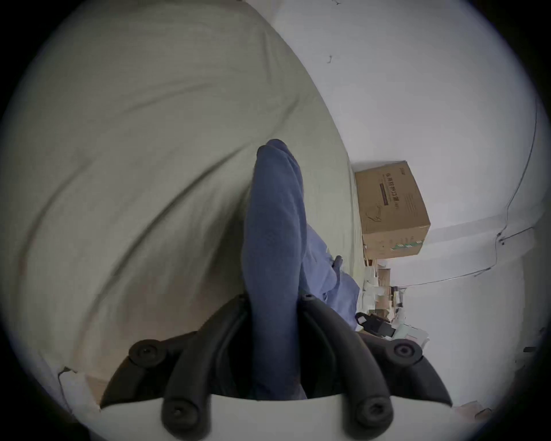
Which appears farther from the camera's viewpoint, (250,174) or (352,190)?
(352,190)

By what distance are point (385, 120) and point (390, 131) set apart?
10.4 cm

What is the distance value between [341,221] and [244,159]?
1.367 ft

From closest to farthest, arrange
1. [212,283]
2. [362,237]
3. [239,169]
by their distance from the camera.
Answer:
1. [212,283]
2. [239,169]
3. [362,237]

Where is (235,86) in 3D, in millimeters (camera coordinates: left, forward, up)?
(54, 164, 178)

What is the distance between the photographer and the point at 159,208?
0.091m

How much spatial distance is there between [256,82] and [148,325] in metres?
0.333

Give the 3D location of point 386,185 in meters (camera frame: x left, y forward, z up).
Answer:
(-0.842, 1.040, 0.271)

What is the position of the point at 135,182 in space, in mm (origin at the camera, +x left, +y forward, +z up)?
(90, 77, 25)

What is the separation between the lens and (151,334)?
6.7 cm

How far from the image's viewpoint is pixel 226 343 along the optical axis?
0.054m

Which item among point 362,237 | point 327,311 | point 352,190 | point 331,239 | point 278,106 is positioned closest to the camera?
point 327,311

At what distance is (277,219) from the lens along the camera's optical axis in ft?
0.293

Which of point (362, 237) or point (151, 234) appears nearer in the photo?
point (151, 234)

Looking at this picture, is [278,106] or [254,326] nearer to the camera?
[254,326]

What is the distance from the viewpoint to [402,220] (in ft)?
2.803

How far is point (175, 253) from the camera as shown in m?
0.096

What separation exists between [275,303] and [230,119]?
180 mm

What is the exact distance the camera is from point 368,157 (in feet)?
3.658

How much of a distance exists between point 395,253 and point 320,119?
1208 millimetres

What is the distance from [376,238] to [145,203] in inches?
47.06

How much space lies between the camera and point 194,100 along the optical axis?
11.5 cm

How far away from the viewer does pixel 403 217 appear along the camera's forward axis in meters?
0.857
